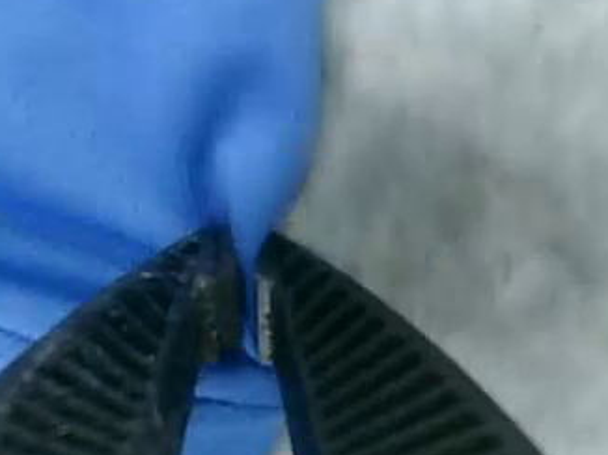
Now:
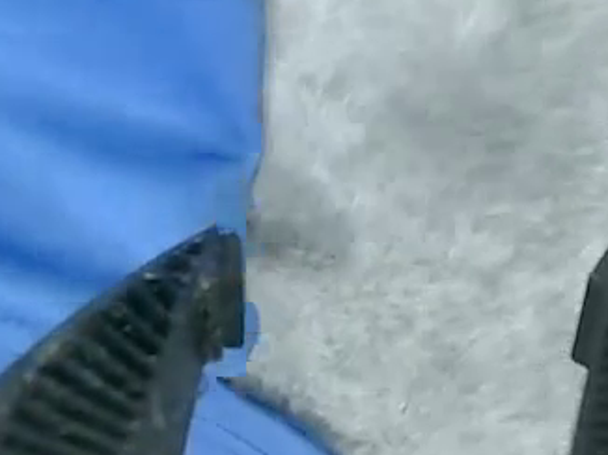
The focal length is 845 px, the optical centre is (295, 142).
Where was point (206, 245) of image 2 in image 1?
on the gripper
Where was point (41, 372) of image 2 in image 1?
on the gripper
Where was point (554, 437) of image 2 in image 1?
out of view
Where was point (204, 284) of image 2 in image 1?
on the gripper
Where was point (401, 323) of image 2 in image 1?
out of view
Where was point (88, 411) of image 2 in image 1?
on the gripper
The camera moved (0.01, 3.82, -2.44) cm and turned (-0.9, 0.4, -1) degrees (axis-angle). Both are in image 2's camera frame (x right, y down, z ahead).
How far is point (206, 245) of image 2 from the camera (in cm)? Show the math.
Same point in image 1: it moves with the camera, so can't triangulate
Depth ≈ 12.7 cm
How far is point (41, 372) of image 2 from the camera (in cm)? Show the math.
Same point in image 1: it moves with the camera, so can't triangulate
Depth ≈ 9.6 cm
